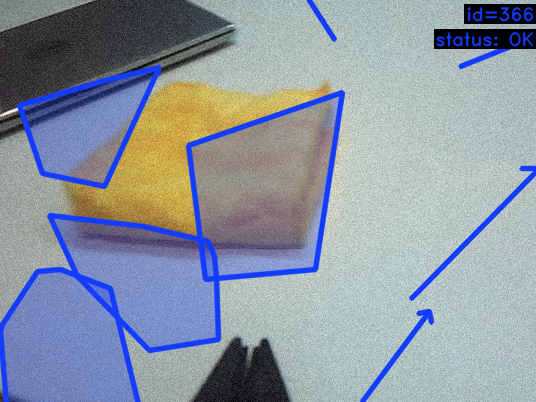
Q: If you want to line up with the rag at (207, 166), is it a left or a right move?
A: Left.
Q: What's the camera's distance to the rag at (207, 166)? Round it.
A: 35 cm.
